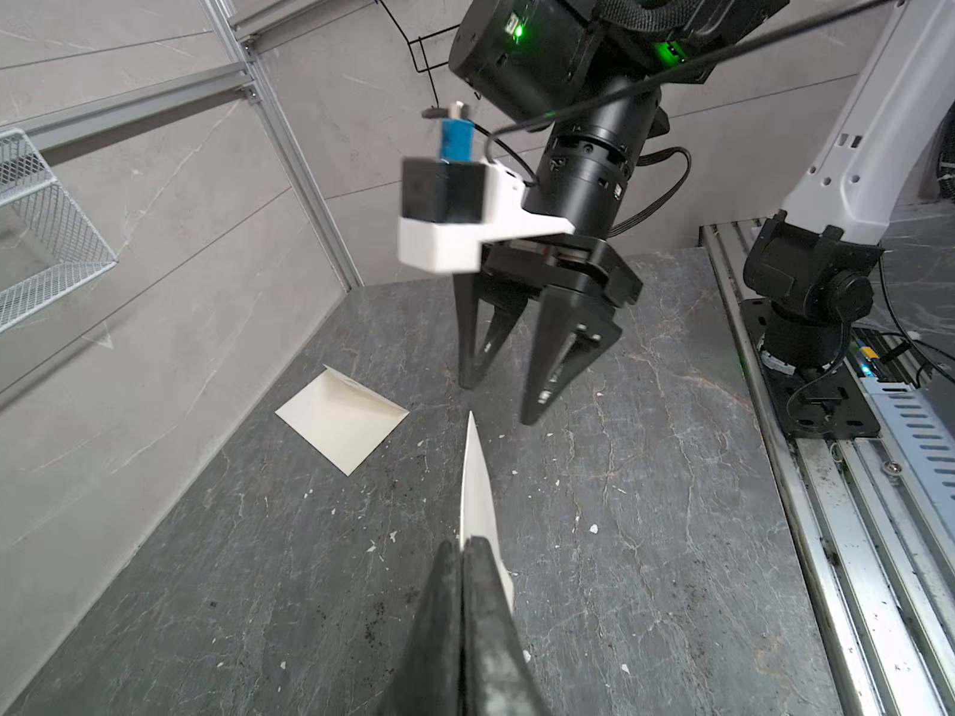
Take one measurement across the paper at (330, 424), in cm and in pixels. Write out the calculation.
Physical size ≈ 10.7 cm
Edge pixels: (313, 445), (364, 387)
Size in pixels = √((364 − 313)² + (445 − 387)²) = 77 px
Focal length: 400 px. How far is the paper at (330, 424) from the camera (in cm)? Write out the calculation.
Distance = focal length × physical size ÷ size in pixels = 400 × 10.7 ÷ 77 = 55.6 cm
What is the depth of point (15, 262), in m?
0.45
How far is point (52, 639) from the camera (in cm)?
44.9
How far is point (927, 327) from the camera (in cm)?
41.5
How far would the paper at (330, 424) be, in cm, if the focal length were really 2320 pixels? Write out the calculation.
Distance = focal length × physical size ÷ size in pixels = 2320 × 10.7 ÷ 77 = 322.4 cm
